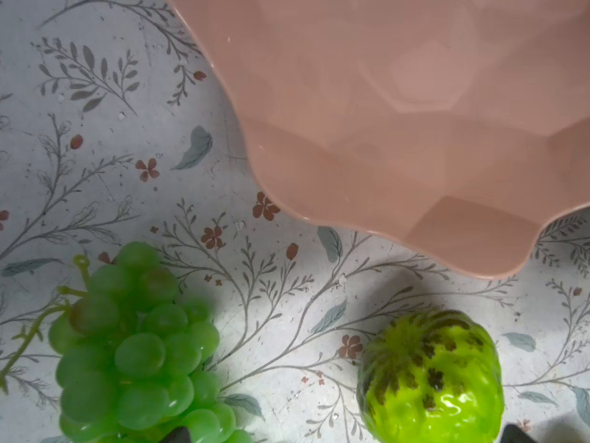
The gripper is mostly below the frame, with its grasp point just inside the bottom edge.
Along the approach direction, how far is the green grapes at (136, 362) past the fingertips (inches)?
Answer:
About 1.4 in.
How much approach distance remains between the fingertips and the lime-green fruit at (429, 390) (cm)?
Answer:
3.7 cm ahead.
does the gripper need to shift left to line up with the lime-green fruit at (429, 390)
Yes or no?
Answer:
No
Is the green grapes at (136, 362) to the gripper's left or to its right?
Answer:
Pretty sure it's left.
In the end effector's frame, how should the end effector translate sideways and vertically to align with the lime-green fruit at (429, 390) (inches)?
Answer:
Move 1.5 in right and 0.8 in down.
